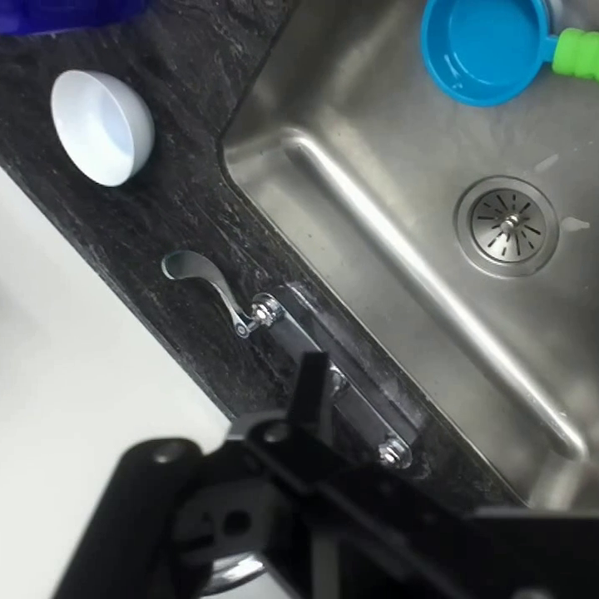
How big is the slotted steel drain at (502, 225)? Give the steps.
Physical size ≈ 11.1 cm
Edges: (456, 225), (556, 225)
Size in the image = 556 − 456 = 100 px
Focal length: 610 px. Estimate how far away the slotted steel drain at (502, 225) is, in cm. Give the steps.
Depth = focal length × physical size / size in the image = 610 × 11.1 / 100 = 67.7 cm
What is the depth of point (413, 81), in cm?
63.6
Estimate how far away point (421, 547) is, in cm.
8.0
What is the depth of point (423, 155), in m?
0.672
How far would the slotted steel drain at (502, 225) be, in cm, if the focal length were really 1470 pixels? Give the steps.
Depth = focal length × physical size / size in the image = 1470 × 11.1 / 100 = 163.2 cm
